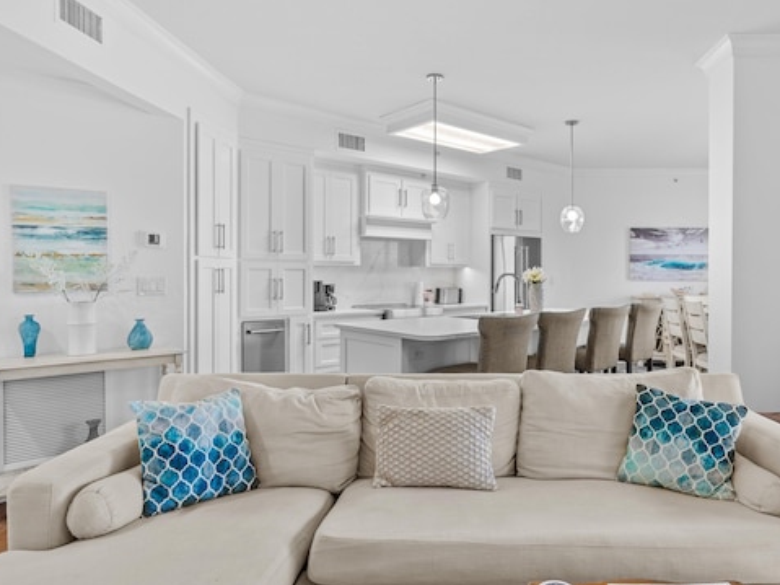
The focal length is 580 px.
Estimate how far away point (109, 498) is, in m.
1.773
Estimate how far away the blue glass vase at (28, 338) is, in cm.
332.0
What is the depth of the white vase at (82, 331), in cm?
347.3
